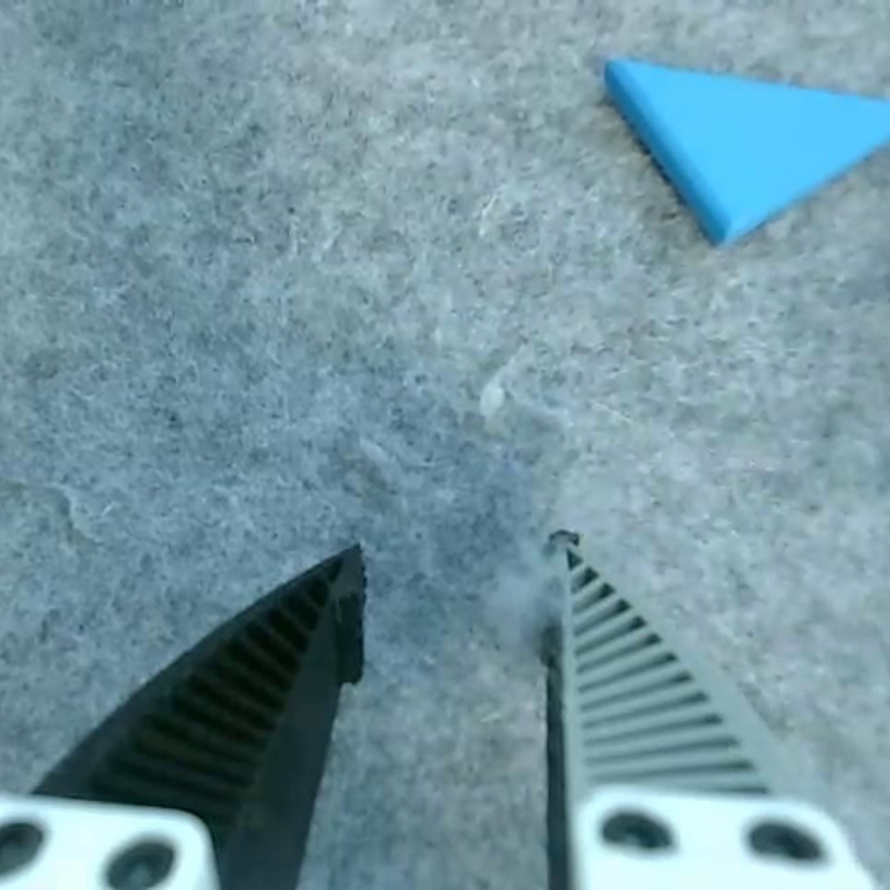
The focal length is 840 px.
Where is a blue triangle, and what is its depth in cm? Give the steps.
Position in the image: (744, 147)
Edges: (745, 233), (768, 85)
Size in pixels = √((768 − 745)² + (233 − 85)²) = 150 px
Real size ≈ 2.3 cm
Depth = focal length × real size / size in pixels = 840 × 2.3 / 150 = 12.9 cm
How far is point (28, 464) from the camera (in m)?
0.145
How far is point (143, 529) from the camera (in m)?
0.141
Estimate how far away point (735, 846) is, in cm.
6.4
